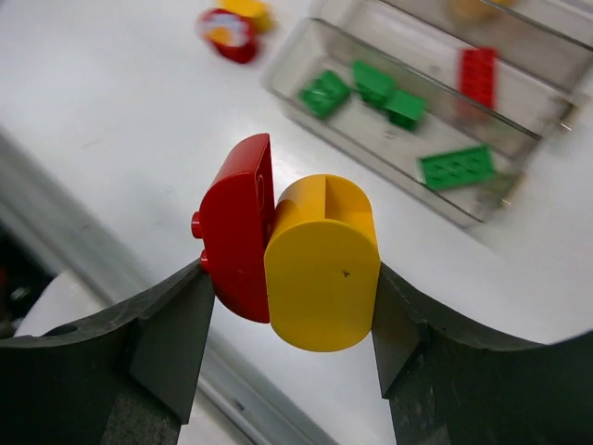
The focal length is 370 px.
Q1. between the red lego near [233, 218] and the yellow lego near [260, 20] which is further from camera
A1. the yellow lego

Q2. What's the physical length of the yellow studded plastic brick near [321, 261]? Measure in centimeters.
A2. approximately 6.5 cm

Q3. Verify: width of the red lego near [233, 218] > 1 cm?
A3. yes

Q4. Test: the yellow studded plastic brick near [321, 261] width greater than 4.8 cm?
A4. no

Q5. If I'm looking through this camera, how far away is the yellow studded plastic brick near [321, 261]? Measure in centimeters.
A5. approximately 11.8 cm

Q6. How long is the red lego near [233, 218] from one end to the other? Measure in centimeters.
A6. approximately 5.9 cm

